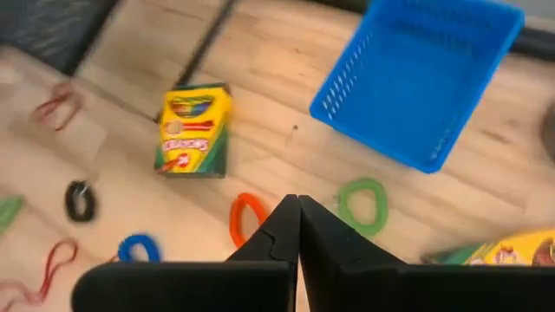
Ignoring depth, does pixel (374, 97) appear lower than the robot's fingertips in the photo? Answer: No.
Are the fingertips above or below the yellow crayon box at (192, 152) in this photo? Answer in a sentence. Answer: In the photo, the fingertips are below the yellow crayon box at (192, 152).
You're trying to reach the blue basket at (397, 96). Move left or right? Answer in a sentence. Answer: In this image, the blue basket at (397, 96) sits on the gripper's right.
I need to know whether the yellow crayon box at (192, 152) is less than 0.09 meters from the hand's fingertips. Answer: No
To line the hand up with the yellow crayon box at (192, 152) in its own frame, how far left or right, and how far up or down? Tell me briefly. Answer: It's 0.098 meters left and 0.043 meters down.
